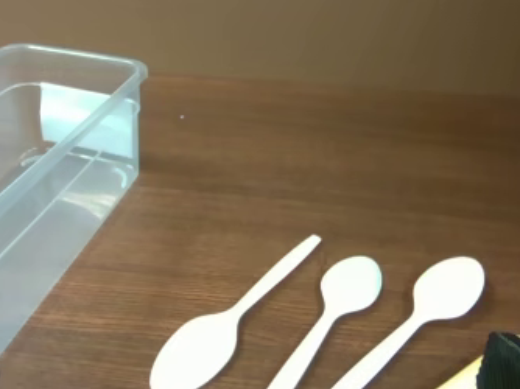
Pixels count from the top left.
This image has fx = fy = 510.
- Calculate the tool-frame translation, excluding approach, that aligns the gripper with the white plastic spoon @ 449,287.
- Right 14.2 cm / down 14.2 cm
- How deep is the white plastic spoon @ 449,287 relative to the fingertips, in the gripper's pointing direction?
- About 20.4 cm
